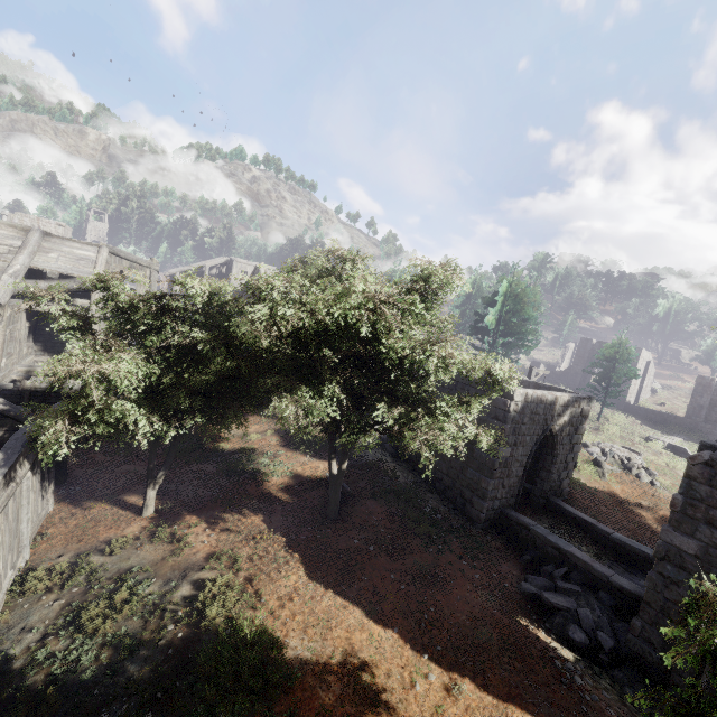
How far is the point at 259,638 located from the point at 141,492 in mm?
8142

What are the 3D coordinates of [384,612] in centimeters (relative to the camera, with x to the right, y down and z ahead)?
(63, 607, 857)

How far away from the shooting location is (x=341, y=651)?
7473mm

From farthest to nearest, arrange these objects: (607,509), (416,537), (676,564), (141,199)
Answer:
(141,199), (607,509), (416,537), (676,564)

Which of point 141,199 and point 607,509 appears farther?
point 141,199

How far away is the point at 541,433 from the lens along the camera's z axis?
45.7 feet

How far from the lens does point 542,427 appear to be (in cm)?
1389

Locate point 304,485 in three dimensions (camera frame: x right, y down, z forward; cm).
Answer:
(-207, 483, 1362)

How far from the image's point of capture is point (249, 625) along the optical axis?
24.1 ft

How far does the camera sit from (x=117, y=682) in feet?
22.4

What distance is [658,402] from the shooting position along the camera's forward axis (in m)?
43.8

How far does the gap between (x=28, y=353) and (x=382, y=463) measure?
16783 mm

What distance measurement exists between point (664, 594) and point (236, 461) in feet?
44.8

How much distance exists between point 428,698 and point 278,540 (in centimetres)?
512

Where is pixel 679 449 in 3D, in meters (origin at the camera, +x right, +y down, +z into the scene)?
(24.79, 7.05, 27.69)

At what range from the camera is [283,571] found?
912 centimetres

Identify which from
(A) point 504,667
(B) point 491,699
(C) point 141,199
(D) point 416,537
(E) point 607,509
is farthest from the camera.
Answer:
(C) point 141,199

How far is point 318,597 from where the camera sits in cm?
855

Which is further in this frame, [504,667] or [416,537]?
[416,537]

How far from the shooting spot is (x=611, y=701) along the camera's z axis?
7.95 meters

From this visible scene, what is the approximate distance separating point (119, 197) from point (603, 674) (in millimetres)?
100714

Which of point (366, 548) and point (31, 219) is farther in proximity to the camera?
point (31, 219)

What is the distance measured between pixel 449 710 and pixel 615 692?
4516 mm
